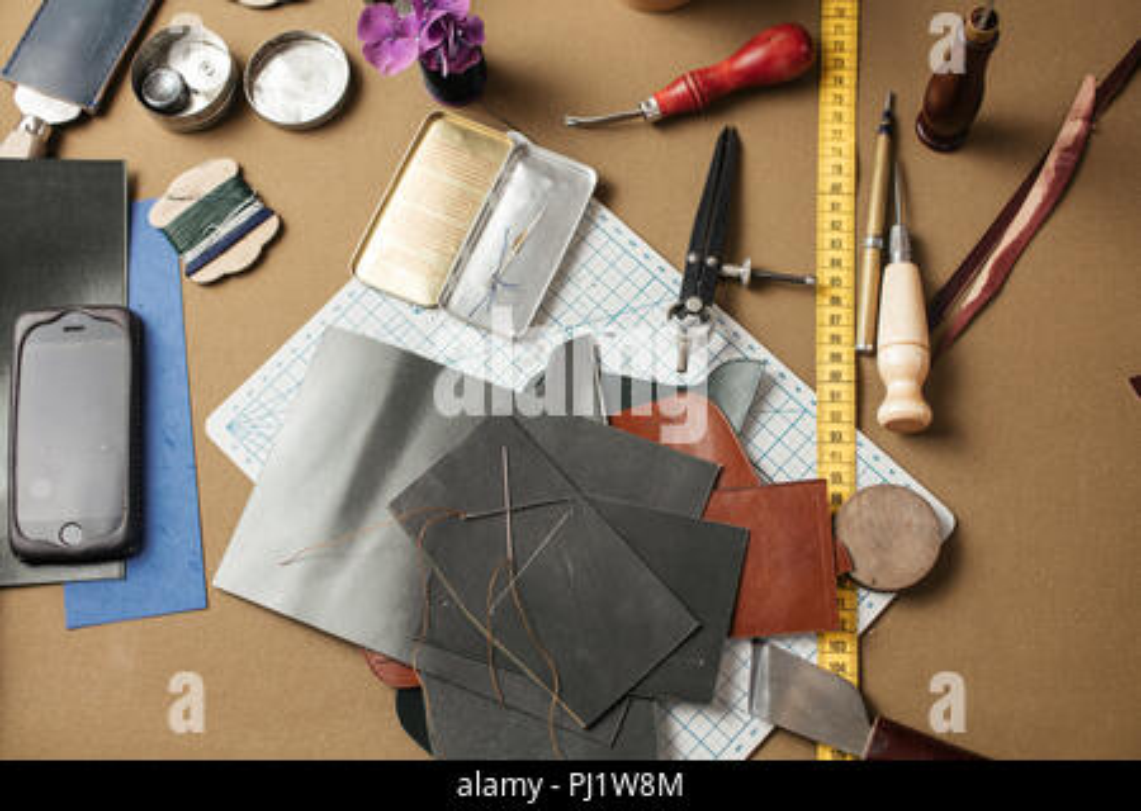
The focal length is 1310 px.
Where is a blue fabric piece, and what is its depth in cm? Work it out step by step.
Position in the image: (161, 459)
Edge pixels: (150, 201), (150, 612)
Apparent size = 612 - 201 = 411 px
True size ≈ 19.6 cm
Distance from the camera = focal length · true size / apparent size = 1310 · 19.6 / 411 = 62.5 cm
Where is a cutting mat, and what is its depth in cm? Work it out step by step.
Position in the image: (627, 345)
Edge pixels: (343, 290), (947, 533)
Apparent size = √((947 - 343)² + (533 - 290)²) = 651 px
True size ≈ 31.3 cm
Distance from the camera = focal length · true size / apparent size = 1310 · 31.3 / 651 = 63.0 cm
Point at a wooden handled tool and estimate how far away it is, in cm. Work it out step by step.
Position in the image: (903, 335)
Edge pixels: (896, 166), (906, 432)
Apparent size = √((906 - 896)² + (432 - 166)²) = 266 px
True size ≈ 12.2 cm
Distance from the camera = focal length · true size / apparent size = 1310 · 12.2 / 266 = 60.1 cm
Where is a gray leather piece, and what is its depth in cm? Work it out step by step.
Position in the image: (366, 472)
Edge pixels: (214, 579), (701, 462)
Apparent size = √((701 - 214)² + (579 - 462)²) = 501 px
True size ≈ 23.5 cm
Distance from the camera = focal length · true size / apparent size = 1310 · 23.5 / 501 = 61.4 cm
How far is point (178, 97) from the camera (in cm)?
63.8
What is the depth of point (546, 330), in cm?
63.3
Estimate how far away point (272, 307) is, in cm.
64.0
